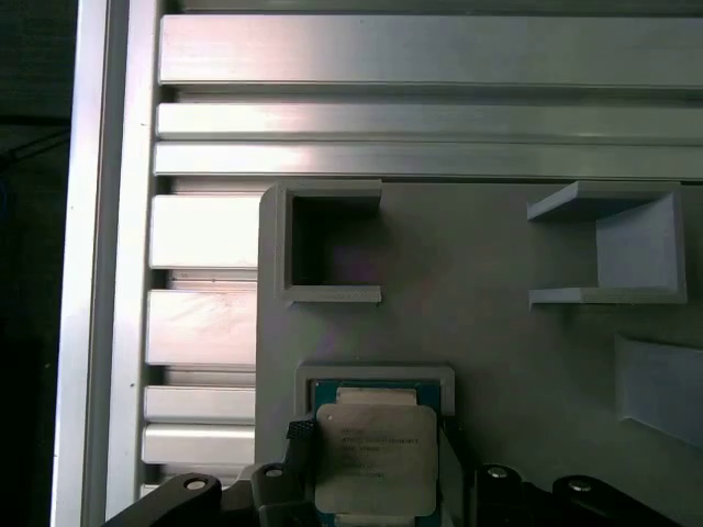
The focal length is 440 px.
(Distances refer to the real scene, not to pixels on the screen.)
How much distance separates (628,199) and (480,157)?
0.061 metres

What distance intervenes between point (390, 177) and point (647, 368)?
120 mm

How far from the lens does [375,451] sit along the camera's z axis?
15.0 centimetres

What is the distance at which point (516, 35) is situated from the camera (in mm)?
185

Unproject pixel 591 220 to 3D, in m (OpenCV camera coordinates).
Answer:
(0.095, -0.019, 0.170)

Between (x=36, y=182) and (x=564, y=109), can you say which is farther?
(x=36, y=182)

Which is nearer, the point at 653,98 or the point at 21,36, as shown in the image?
the point at 653,98

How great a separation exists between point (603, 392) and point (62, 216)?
120.2 centimetres

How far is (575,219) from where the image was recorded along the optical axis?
167 mm

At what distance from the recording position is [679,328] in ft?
0.558

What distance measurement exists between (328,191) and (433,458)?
9.8cm

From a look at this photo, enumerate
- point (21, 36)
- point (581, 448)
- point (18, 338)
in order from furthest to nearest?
point (21, 36), point (18, 338), point (581, 448)

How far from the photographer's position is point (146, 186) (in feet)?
0.605

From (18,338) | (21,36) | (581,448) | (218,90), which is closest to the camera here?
(581,448)

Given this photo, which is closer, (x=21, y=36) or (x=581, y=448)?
(x=581, y=448)

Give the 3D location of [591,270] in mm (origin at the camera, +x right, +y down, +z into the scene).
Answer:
(96, 1, 172)

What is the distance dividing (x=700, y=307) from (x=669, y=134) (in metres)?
0.073

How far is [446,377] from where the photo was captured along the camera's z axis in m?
0.158

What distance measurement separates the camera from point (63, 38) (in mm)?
1094

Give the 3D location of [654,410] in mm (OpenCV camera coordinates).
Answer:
(107, 50, 151)

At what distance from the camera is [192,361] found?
0.589 feet

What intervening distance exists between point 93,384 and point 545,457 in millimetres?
184

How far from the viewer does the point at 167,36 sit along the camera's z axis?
0.617ft
